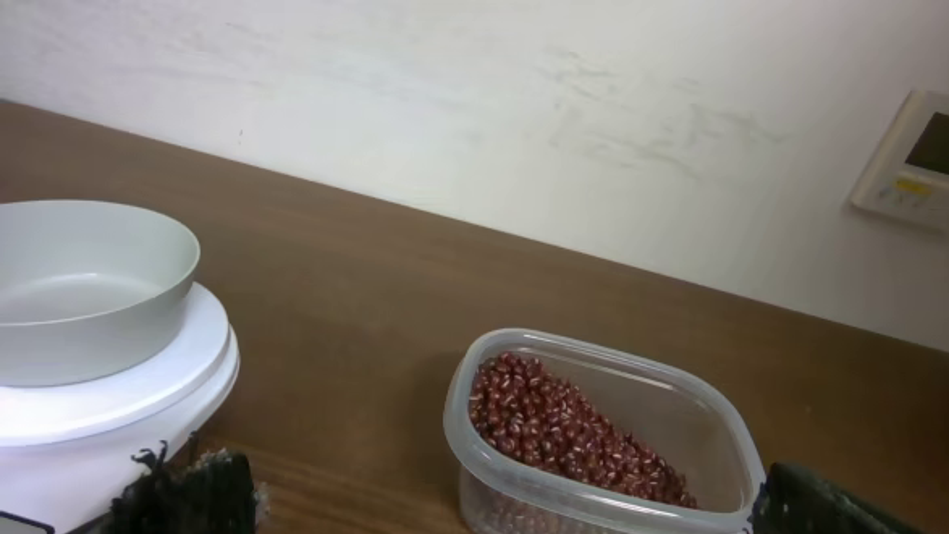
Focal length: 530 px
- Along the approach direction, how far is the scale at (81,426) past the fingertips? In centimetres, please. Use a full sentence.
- The forward distance from the fingertips along the gripper's pointing direction to the scale at (81,426) is 11.5 cm.
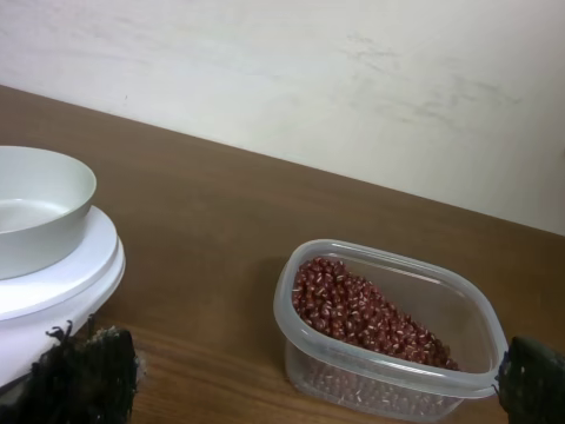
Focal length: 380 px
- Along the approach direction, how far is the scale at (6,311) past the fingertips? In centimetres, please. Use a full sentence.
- The forward distance from the fingertips along the gripper's pointing direction to the scale at (6,311) is 11.4 cm.
